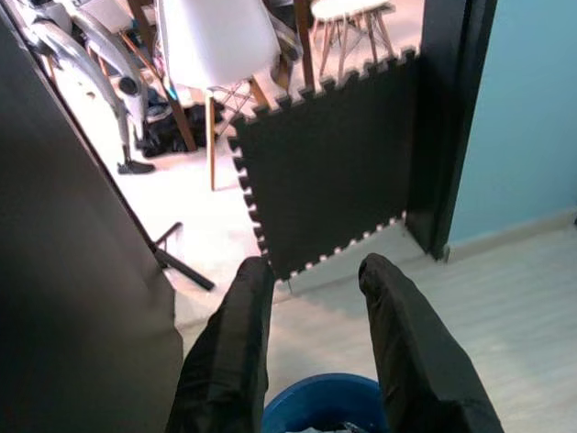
- Looking at this photo, what's the depth of the surface at x=483, y=73?
- The image puts the surface at x=483, y=73 at a depth of 27.4 inches.
- What's the depth to the surface at x=284, y=122?
- Seen from the camera, the surface at x=284, y=122 lies at a depth of 30.4 inches.
- For this image, determine the depth of the surface at x=451, y=278.
- The image puts the surface at x=451, y=278 at a depth of 40.1 inches.
- Compute the depth of the surface at x=486, y=123 in camera coordinates.
- Looking through the camera, the surface at x=486, y=123 is about 30.5 inches away.
- Estimate the distance between the camera and the surface at x=46, y=81.
- The distance from the camera to the surface at x=46, y=81 is 27.5 inches.
- The surface at x=61, y=127 — depth?
- Measured from the camera, the surface at x=61, y=127 is 27.4 inches away.
- Give the depth of the surface at x=466, y=194 relative to the camera.
- The surface at x=466, y=194 has a depth from the camera of 35.6 inches.
- How much distance lies between the surface at x=486, y=123 and the surface at x=466, y=194, point to point?
- In the real scene, the surface at x=486, y=123 and the surface at x=466, y=194 are separated by 7.6 inches, point to point.
